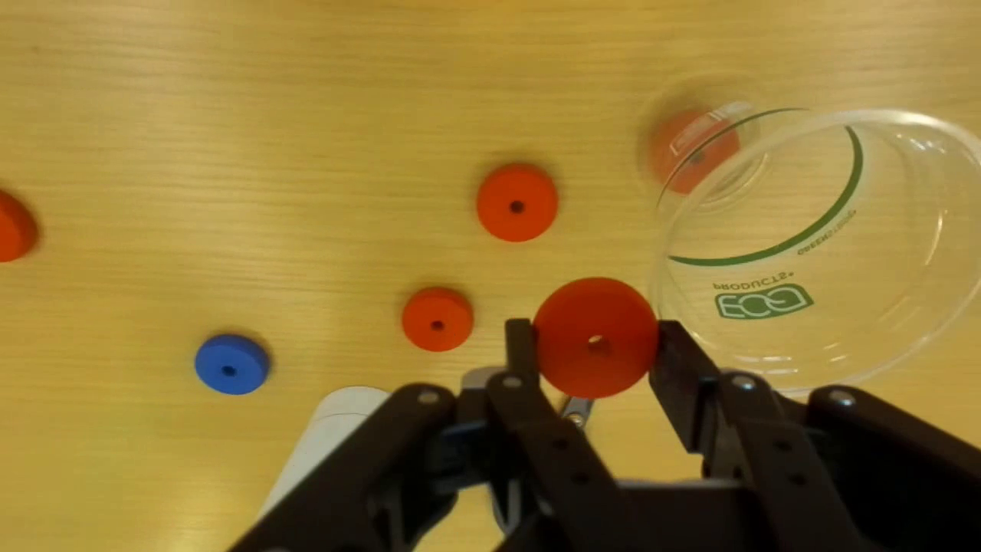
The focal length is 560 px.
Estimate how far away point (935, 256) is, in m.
0.28
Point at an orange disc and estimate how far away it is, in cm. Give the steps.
Location: (612, 306)
Opposite edges: (574, 281), (616, 393)
Span in the image = √((616 − 574)² + (393 − 281)²) = 120 px
Actual span ≈ 3.6 cm
Depth = focal length × actual span / span in the image = 560 × 3.6 / 120 = 16.8 cm
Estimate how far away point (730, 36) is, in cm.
22.7
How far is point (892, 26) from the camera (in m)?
0.23
